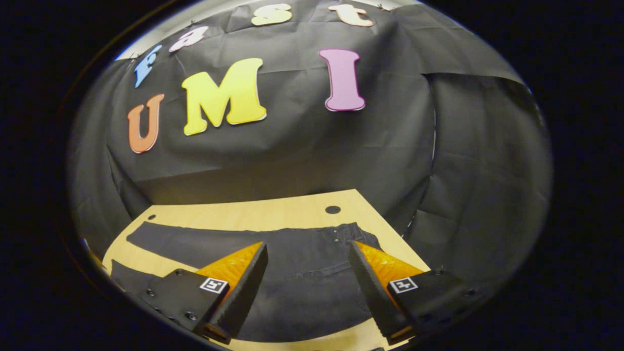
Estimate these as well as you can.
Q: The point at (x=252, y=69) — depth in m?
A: 0.541 meters
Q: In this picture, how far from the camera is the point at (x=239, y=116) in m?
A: 0.594 meters
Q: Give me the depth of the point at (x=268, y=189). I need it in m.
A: 0.718 meters
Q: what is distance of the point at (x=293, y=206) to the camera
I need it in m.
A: 0.646 meters
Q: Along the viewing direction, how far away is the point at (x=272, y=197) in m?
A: 0.738 meters
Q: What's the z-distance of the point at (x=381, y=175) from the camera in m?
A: 0.722 meters
